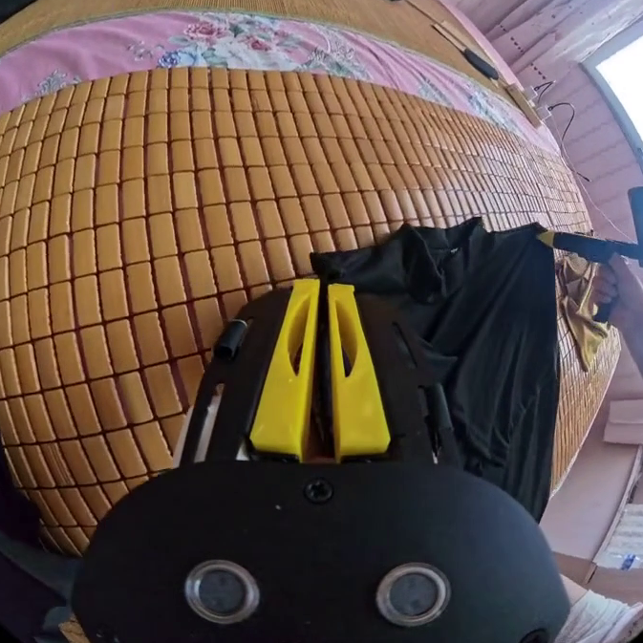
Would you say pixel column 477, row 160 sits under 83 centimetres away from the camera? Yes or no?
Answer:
Yes.
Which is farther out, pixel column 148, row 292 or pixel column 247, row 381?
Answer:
pixel column 148, row 292
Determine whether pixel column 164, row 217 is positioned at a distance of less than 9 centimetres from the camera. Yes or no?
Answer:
No.
